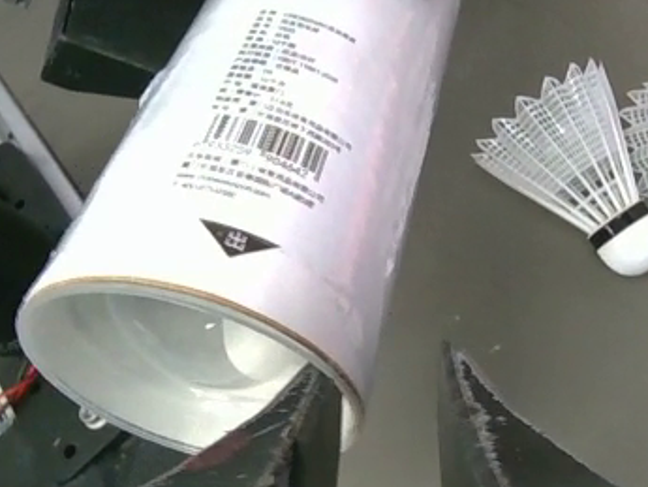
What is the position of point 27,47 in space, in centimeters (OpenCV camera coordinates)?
(-18.4, -12.2, 48.6)

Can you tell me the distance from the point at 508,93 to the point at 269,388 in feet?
0.737

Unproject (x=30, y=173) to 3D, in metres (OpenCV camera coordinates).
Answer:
(-0.160, -0.038, 0.428)

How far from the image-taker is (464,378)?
0.123 metres

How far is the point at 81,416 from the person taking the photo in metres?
0.344

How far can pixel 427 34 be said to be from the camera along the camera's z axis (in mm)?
179

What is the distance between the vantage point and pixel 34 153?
441 mm

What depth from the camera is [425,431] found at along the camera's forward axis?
0.952 feet

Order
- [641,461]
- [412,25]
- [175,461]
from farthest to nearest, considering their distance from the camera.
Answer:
[175,461] > [641,461] > [412,25]

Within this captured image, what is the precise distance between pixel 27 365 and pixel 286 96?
279 mm

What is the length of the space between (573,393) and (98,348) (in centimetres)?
18.6

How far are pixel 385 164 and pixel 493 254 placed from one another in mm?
169

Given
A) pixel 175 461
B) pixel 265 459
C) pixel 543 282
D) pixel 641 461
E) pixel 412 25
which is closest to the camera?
pixel 265 459

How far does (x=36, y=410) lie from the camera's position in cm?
36.0

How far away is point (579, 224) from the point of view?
281 mm

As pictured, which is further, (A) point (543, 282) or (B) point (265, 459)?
(A) point (543, 282)

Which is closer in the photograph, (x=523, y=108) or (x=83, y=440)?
(x=523, y=108)

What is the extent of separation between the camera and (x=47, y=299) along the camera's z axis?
5.27 inches

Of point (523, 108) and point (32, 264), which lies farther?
point (32, 264)

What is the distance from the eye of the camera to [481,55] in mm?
353

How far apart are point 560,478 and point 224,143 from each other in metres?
0.085

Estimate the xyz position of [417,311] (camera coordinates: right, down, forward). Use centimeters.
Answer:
(4.1, 2.9, 31.3)
